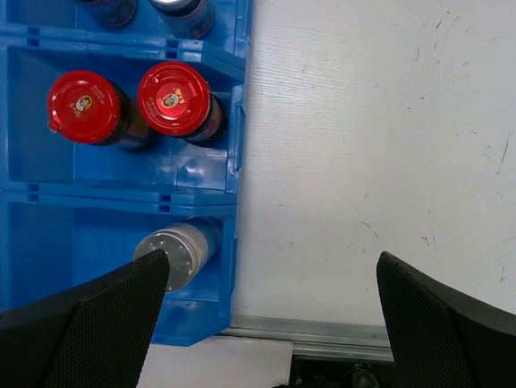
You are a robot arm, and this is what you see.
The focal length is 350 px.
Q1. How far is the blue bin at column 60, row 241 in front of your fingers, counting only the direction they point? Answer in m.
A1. 0.175

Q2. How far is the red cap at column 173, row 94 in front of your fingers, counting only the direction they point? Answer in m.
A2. 0.208

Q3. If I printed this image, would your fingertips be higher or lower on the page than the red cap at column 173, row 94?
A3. lower

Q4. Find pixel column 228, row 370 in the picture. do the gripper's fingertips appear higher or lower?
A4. higher

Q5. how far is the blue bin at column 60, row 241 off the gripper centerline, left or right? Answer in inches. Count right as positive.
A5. -11.1

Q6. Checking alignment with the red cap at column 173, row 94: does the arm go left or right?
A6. left

